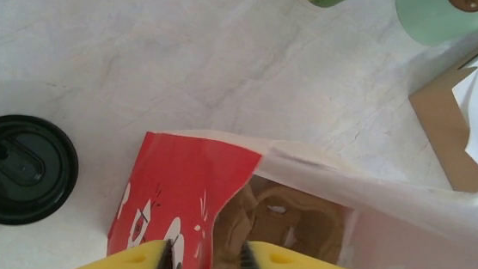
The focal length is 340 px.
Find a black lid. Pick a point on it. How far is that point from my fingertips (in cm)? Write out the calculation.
Where the fingertips would meet: pixel (208, 258), depth ≈ 9.3 cm
Black lid: pixel (15, 164), depth ≈ 28.2 cm
Forward = object depth - fingertip depth = 28.2 - 9.3 = 18.9 cm
Right of the fingertips ≈ -16.1 cm
Down from the fingertips ≈ -0.7 cm
Total distance = √(forward² + right² + down²) = √(18.9² + (-16.1)² + (-0.7)²) = 24.8 cm
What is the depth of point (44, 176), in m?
0.290
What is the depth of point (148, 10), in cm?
34.8
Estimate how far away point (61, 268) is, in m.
0.303
